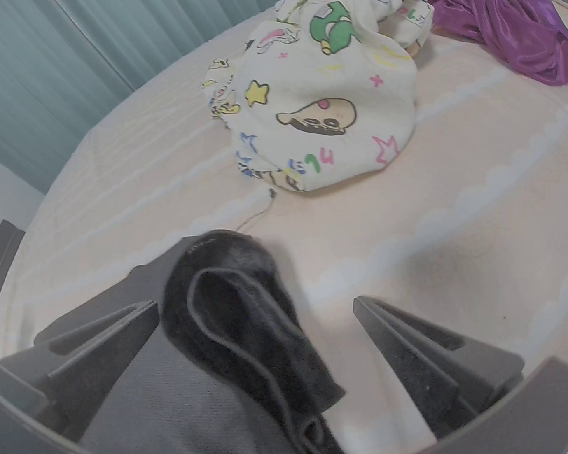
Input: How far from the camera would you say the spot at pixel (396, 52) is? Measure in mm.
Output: Around 109 mm.
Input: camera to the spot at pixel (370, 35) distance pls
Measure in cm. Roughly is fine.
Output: Maybe 10 cm.
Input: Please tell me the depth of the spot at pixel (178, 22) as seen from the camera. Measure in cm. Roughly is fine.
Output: Roughly 81 cm.
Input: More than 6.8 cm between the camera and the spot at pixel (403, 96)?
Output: yes
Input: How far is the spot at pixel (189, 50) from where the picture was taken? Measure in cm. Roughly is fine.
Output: Approximately 97 cm.
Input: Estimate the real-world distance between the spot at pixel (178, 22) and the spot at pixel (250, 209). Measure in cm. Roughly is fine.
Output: Around 147 cm, point to point.
